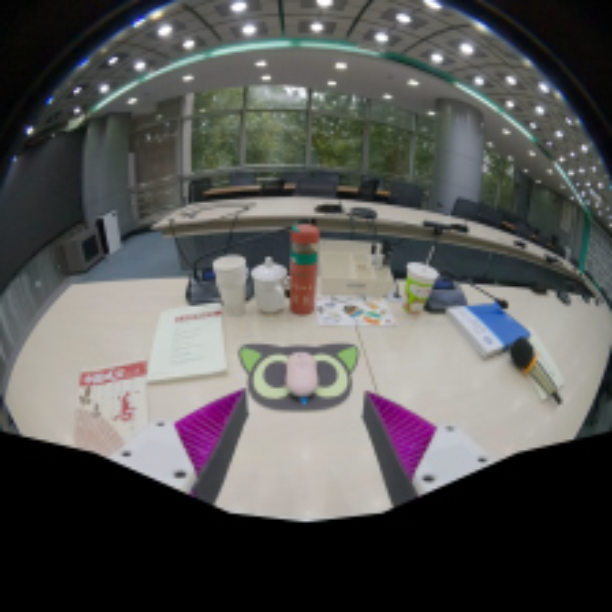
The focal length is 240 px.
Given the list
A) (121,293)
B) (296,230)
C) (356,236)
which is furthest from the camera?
(356,236)

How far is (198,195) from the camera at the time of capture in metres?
3.713

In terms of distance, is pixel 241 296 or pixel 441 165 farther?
pixel 441 165

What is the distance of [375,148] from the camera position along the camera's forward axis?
4.279 metres

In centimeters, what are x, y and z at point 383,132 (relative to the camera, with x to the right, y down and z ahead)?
(171.5, -382.6, 404.3)

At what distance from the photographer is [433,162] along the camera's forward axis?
4.385m

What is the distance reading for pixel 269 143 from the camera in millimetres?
4012

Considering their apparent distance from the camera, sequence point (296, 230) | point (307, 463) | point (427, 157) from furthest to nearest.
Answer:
point (427, 157) > point (296, 230) > point (307, 463)

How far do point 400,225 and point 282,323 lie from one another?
1.435m

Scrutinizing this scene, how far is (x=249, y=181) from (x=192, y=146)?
1.864 m

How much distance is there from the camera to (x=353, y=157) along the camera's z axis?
437.6 centimetres

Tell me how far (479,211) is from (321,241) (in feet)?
11.884

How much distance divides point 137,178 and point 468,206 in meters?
6.346

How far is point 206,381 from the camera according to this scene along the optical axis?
42.0 centimetres

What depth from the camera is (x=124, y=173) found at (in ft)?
10.268

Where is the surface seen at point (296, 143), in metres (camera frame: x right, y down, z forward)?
(-0.205, -3.320, 4.087)

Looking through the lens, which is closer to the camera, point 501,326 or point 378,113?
point 501,326

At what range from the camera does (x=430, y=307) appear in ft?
2.118

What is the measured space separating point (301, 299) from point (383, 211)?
5.477 ft

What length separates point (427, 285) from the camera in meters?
0.563

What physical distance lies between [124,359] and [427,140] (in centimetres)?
634.2

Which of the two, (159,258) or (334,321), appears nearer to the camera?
(334,321)

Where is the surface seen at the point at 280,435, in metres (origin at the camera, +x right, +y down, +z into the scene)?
(-0.042, 0.208, 0.340)
